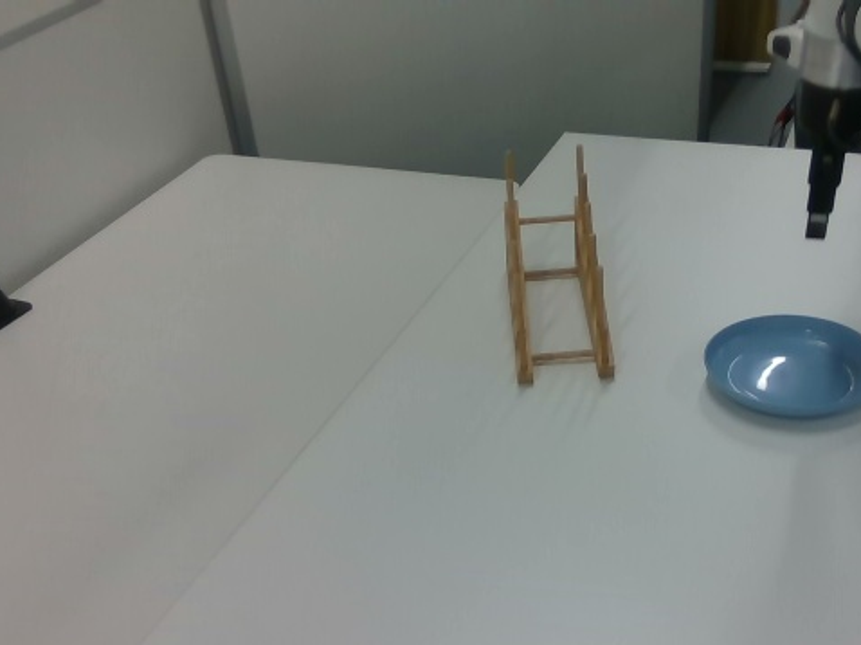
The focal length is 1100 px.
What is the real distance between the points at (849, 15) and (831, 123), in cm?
16.4
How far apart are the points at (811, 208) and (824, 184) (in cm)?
2.9
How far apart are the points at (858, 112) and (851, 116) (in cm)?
0.8
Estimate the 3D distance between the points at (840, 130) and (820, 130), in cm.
2.0
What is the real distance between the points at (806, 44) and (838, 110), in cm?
7.6
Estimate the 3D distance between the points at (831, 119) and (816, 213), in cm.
10.1
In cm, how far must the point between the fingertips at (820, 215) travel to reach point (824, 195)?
4.4
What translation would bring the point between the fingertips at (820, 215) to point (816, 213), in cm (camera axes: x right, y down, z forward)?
-2.2, 1.0, -6.1
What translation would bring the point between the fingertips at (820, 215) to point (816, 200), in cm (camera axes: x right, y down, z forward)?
-2.8, 0.1, -8.3
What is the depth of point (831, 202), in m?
1.168
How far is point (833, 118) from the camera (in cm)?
114.5
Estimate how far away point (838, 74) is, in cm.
110.9
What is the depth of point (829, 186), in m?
1.159
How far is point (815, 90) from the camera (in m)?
1.143
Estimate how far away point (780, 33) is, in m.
1.164
